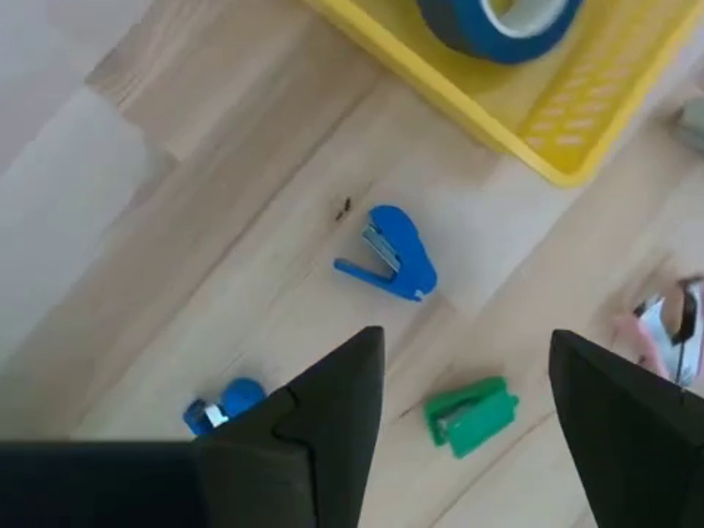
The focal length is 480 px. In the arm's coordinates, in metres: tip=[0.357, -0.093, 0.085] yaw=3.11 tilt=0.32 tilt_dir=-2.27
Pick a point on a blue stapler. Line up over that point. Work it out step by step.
Blue stapler: pixel (390, 235)
Going straight down, the gripper lands at: (409, 291)
Error right in the picture ≈ -0.007 m
Error up in the picture ≈ 0.022 m
Picture right, in the arm's axes = (cos(yaw), sin(yaw)) = (cos(3.11), sin(3.11)) = (-1.000, 0.032)
Picture up, in the arm's axes = (-sin(yaw), cos(yaw)) = (-0.032, -1.000)
Move = error right × picture right + error up × picture up = -0.007 × (-1.000, 0.032) + 0.022 × (-0.032, -1.000) = (0.006, -0.022) m
Target = tip + move = (0.357, -0.093) + (0.006, -0.022) = (0.363, -0.115) m
Distance to move = √(0.006² + (-0.022)²) = 0.023 m
Already lined up (within 0.02 m)? 0.023 ≥ 0.02, so no
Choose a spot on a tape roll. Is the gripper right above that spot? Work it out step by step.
Tape roll: pixel (505, 37)
Going straight down, the gripper lands at: (409, 291)
Error right in the picture ≈ 0.030 m
Error up in the picture ≈ 0.090 m
Picture right, in the arm's axes = (cos(yaw), sin(yaw)) = (cos(3.11), sin(3.11)) = (-1.000, 0.032)
Picture up, in the arm's axes = (-sin(yaw), cos(yaw)) = (-0.032, -1.000)
Move = error right × picture right + error up × picture up = 0.030 × (-1.000, 0.032) + 0.090 × (-0.032, -1.000) = (-0.033, -0.089) m
Target = tip + move = (0.357, -0.093) + (-0.033, -0.089) = (0.324, -0.182) m
Distance to move = √((-0.033)² + (-0.089)²) = 0.095 m
Lined up (within 0.02 m)? 0.095 ≥ 0.02, so no
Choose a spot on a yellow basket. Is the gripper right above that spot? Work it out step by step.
Yellow basket: pixel (547, 109)
Going straight down, the gripper lands at: (409, 291)
Error right in the picture ≈ 0.058 m
Error up in the picture ≈ 0.072 m
Picture right, in the arm's axes = (cos(yaw), sin(yaw)) = (cos(3.11), sin(3.11)) = (-1.000, 0.032)
Picture up, in the arm's axes = (-sin(yaw), cos(yaw)) = (-0.032, -1.000)
Move = error right × picture right + error up × picture up = 0.058 × (-1.000, 0.032) + 0.072 × (-0.032, -1.000) = (-0.060, -0.070) m
Target = tip + move = (0.357, -0.093) + (-0.060, -0.070) = (0.297, -0.163) m
Distance to move = √((-0.060)² + (-0.070)²) = 0.092 m
Lined up (within 0.02 m)? 0.092 ≥ 0.02, so no
